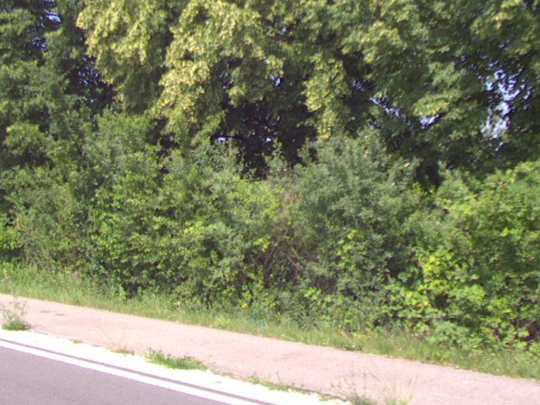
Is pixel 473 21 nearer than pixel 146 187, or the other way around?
pixel 473 21

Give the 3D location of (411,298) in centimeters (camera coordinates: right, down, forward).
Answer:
(190, 127, 981)

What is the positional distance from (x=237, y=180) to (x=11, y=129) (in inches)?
420

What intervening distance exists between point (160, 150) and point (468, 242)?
553 centimetres

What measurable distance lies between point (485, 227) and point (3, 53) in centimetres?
1322

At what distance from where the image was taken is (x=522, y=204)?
8921mm

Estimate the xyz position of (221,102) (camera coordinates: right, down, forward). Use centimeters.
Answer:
(-90, -176, 1247)

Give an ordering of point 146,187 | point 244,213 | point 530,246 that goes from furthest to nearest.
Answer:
point 146,187
point 244,213
point 530,246

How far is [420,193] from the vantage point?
34.9ft

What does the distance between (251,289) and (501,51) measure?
5.05 meters

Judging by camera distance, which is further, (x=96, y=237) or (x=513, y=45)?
(x=96, y=237)

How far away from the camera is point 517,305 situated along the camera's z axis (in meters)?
8.99

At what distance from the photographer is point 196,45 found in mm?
12023

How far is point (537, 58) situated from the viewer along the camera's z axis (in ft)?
34.2

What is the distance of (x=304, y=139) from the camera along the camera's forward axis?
13482 mm

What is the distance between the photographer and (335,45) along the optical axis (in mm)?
12745

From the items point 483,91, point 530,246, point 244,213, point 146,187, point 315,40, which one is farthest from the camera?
point 315,40

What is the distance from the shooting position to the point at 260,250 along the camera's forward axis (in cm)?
1122

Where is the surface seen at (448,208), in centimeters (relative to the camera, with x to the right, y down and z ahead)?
(263, 8, 1073)

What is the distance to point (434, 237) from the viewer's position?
996 centimetres

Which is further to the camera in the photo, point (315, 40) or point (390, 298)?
point (315, 40)

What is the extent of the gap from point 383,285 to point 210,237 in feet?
9.39

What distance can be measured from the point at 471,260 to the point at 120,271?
6.40 meters
